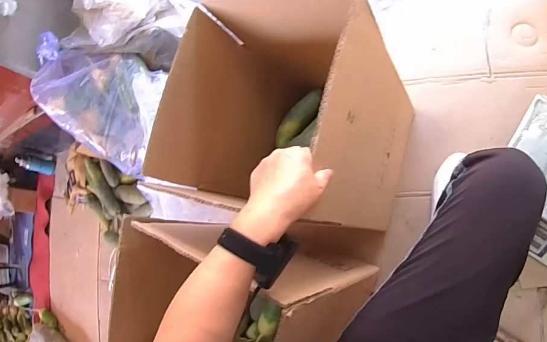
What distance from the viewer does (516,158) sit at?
0.362 metres

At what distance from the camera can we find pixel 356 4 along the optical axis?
45.5cm

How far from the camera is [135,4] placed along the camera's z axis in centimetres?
89.6

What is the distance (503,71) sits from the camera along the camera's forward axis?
2.524 ft

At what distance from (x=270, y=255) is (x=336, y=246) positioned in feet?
1.692

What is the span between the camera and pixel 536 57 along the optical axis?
0.736m

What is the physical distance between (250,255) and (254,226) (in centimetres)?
2.9

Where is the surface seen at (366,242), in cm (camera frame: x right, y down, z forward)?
(22.2, 17.5, 86.9)

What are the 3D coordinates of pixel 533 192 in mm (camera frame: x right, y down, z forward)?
(294, 27, 348)

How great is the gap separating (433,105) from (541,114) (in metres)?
0.282

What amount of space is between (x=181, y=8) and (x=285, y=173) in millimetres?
845

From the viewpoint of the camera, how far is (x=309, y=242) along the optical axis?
2.714ft

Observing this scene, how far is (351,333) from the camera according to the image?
447mm

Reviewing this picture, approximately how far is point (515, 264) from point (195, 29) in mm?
624

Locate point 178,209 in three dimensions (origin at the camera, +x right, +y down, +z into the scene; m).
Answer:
(-0.245, 0.095, 0.916)

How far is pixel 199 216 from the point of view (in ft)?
3.128

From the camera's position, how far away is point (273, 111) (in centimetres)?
91.2
